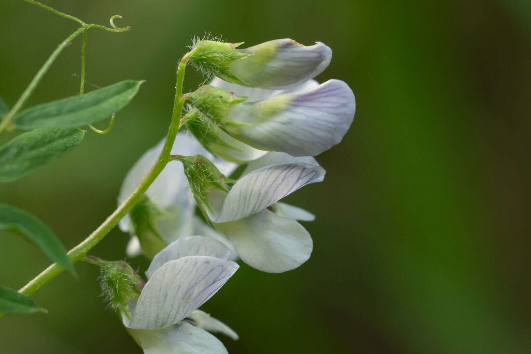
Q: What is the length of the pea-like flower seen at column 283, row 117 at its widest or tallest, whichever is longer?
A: Looks like 16mm.
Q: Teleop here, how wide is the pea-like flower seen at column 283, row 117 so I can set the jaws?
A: It measures about 6mm.
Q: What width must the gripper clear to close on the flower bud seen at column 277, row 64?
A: Maybe 5mm.
